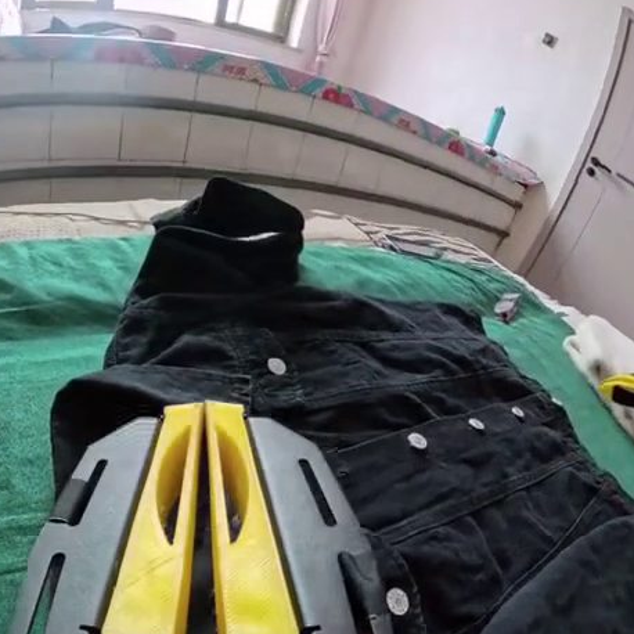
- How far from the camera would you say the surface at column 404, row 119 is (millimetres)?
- About 1666 mm.
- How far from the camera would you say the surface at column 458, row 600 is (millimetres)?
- About 238 mm.
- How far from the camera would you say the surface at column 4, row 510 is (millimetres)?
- About 171 mm.
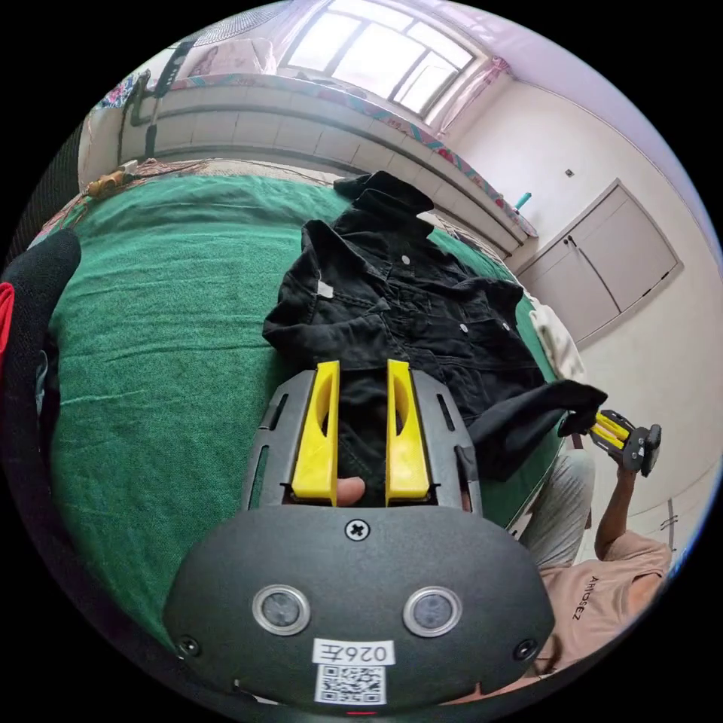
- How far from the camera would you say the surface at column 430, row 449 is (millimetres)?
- About 73 mm.
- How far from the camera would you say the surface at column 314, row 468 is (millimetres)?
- About 68 mm.
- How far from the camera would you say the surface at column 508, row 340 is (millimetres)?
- About 364 mm.
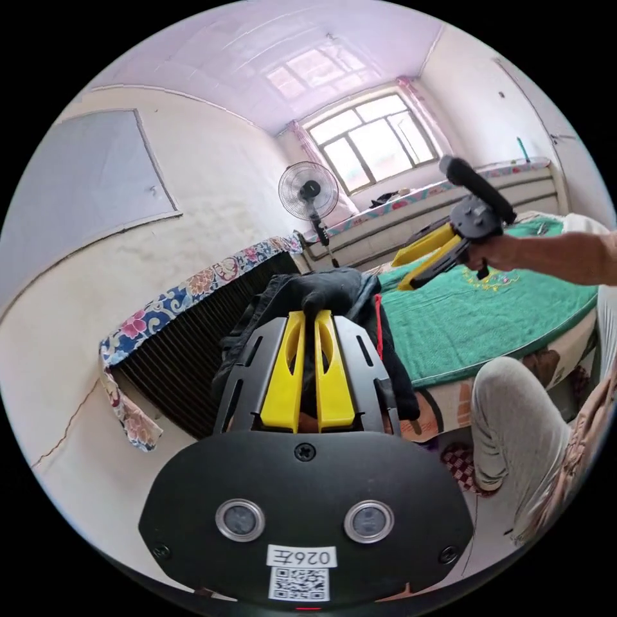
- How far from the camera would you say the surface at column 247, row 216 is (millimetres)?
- About 1236 mm.
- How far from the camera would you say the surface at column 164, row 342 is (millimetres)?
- About 474 mm.
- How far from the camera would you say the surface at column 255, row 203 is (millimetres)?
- About 1376 mm.
